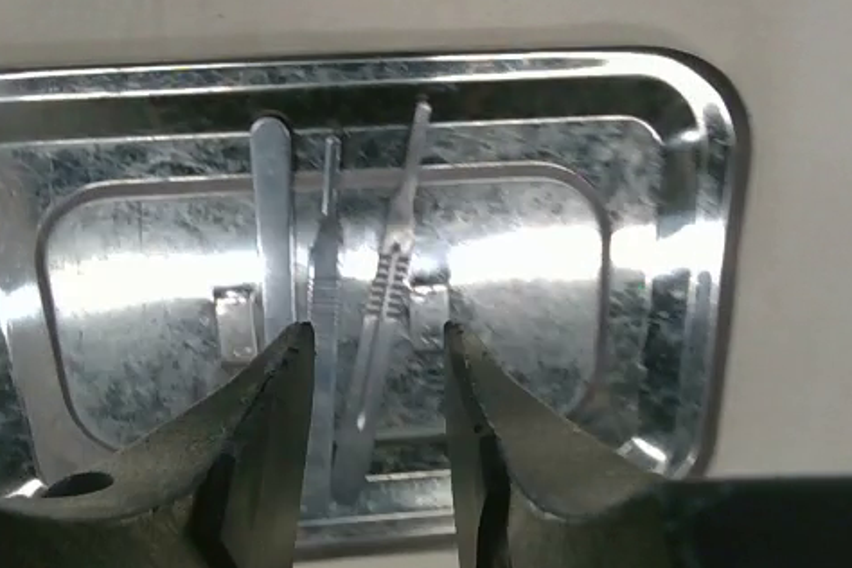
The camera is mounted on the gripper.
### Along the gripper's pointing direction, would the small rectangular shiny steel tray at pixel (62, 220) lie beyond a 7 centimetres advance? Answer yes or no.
No

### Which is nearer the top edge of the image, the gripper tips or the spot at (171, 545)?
The gripper tips

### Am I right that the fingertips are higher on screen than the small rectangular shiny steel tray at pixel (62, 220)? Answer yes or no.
No

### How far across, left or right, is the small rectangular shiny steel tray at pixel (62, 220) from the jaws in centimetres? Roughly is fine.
9 centimetres to the left

